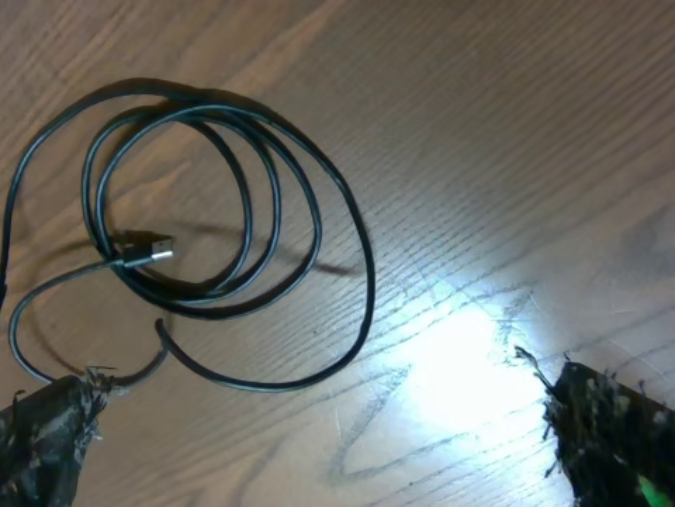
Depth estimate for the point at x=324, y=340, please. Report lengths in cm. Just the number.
29.0

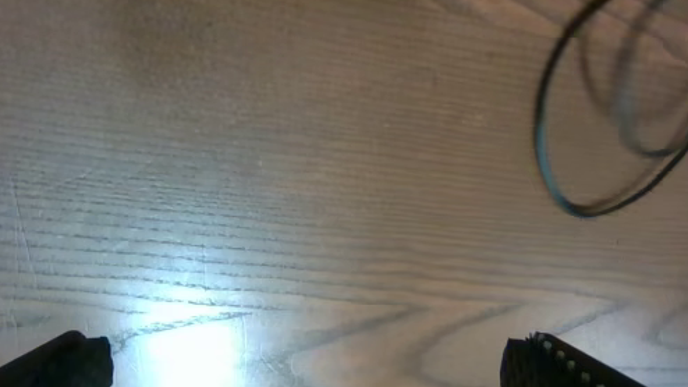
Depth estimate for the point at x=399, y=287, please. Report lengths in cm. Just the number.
29.2

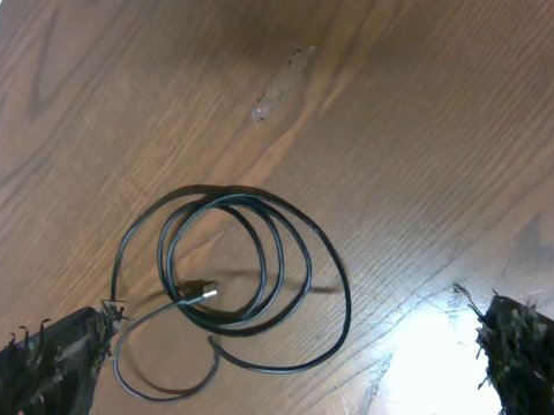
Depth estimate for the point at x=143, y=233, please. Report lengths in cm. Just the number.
37.5

